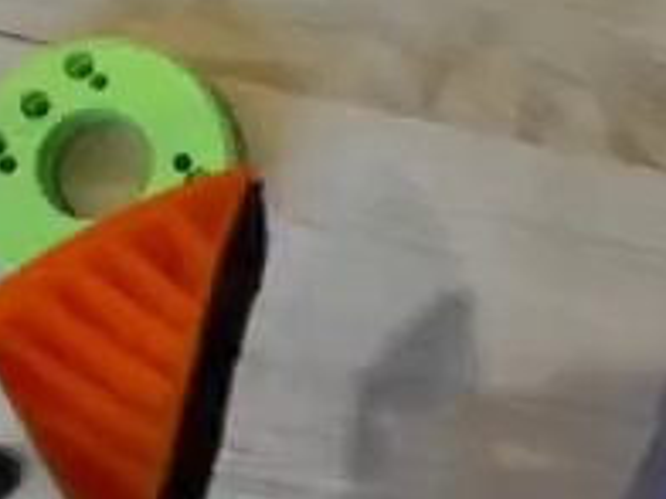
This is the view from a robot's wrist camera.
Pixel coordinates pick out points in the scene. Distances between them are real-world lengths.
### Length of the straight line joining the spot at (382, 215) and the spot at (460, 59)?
0.064 meters

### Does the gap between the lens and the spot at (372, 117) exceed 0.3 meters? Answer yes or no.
yes

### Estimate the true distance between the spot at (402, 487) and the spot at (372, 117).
0.130 meters

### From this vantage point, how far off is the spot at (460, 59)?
0.447 meters

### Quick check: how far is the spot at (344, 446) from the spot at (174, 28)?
0.161 meters

